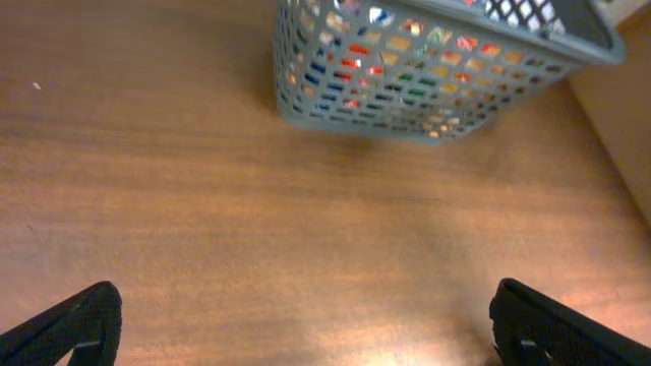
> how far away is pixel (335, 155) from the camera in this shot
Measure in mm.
523 mm.
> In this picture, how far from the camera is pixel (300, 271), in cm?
42.2 cm.
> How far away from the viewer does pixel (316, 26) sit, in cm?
33.8 cm.
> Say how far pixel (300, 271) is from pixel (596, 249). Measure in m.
0.645 m.
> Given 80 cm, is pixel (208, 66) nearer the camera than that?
Yes.
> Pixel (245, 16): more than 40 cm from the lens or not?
Yes.
